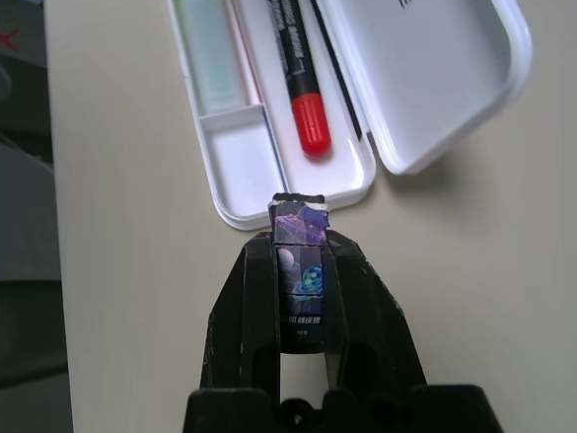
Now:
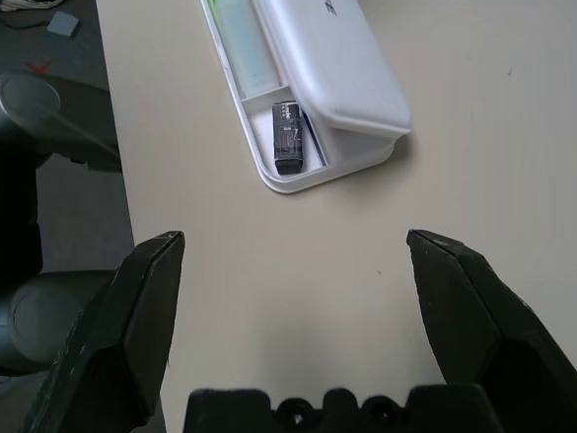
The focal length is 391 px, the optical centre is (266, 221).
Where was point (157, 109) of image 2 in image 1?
[103, 118]
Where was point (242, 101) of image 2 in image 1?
[201, 118]
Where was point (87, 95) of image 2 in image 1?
[41, 80]
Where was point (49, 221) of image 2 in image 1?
[7, 203]
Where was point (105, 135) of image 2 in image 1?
hidden
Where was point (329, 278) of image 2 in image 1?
hidden
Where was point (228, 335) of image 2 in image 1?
[163, 393]
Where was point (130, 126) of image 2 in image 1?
[70, 135]
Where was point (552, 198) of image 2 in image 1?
[534, 259]
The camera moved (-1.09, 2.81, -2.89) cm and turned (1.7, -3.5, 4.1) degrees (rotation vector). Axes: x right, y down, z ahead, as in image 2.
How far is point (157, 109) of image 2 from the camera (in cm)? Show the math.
Same point in image 1: (103, 118)
Lens distortion: small
Corrected for the turn = (103, 118) rotated by (-1.7, 3.5, -4.1) degrees = (125, 143)
Disparity in y = 143 - 109 = 34 px
Pixels from centre = 143 - 221 = -78 px
Depth = (focal length * move down - pixels from centre * move ahead) / disparity = (391 * 2.81 - (-78) * (-2.89)) / 34 = (1098.71 - 225.42) / 34 = 873.29 / 34 = 25.7 cm
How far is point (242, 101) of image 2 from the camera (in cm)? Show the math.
Same point in image 1: (201, 118)
Lens distortion: small
Corrected for the turn = (201, 118) rotated by (-1.7, 3.5, -4.1) degrees = (219, 135)
Disparity in y = 135 - 101 = 34 px
Pixels from centre = 135 - 221 = -86 px
Depth = (focal length * move down - pixels from centre * move ahead) / disparity = (391 * 2.81 - (-86) * (-2.89)) / 34 = (1098.71 - 248.54) / 34 = 850.17 / 34 = 25.0 cm
